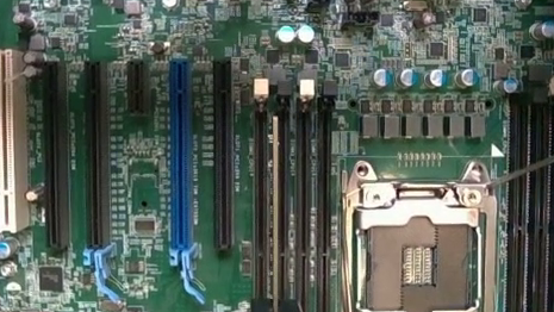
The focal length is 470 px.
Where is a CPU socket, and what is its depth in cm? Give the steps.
Pixel: (421, 266)
Endpoints: (343, 264), (497, 264)
Span in the image = 497 − 343 = 154 px
Actual span ≈ 7.7 cm
Depth = focal length × actual span / span in the image = 470 × 7.7 / 154 = 23.5 cm
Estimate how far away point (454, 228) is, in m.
0.23
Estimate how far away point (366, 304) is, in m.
0.23
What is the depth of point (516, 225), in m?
0.23
